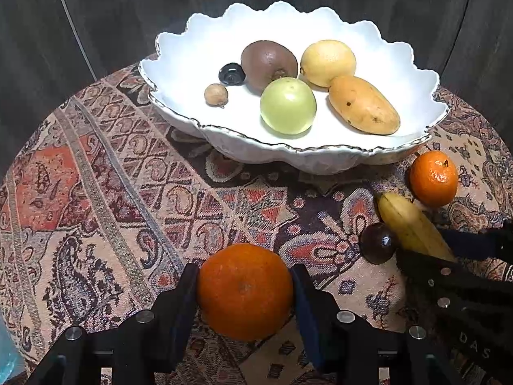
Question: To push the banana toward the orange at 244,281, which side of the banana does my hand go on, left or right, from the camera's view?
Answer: Right.

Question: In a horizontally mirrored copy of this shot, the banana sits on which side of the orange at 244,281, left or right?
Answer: Left.

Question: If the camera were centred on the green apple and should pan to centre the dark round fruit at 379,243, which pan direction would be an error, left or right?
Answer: Left.

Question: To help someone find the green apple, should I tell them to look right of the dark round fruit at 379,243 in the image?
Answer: No.

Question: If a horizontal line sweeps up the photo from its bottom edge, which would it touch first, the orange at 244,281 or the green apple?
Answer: The orange.

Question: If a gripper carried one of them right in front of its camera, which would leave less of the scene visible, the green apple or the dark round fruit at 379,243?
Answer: The green apple.

